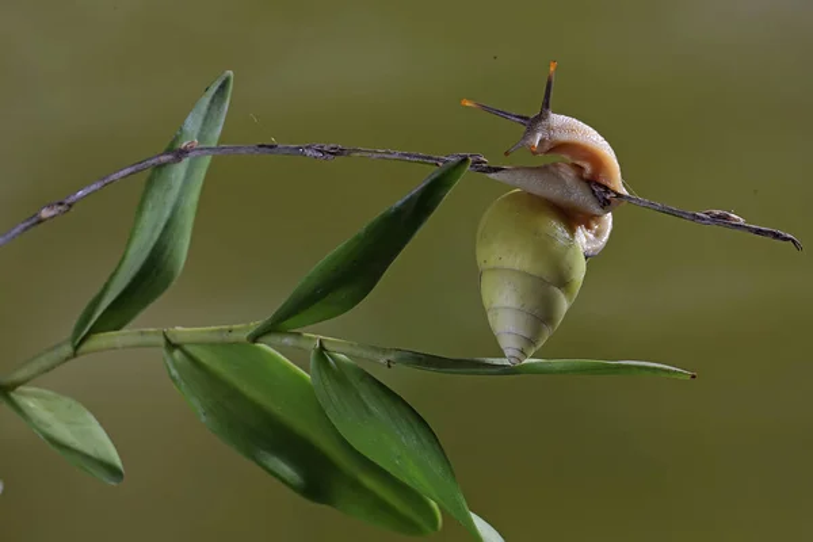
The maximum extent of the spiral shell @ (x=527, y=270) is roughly 3.4 cm.
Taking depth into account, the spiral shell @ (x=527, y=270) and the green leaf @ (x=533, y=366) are 2.1 cm apart.
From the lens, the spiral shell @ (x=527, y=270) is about 24.9 cm away.
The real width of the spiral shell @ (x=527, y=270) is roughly 2.1 cm.
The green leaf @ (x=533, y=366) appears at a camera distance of 25.5 cm.
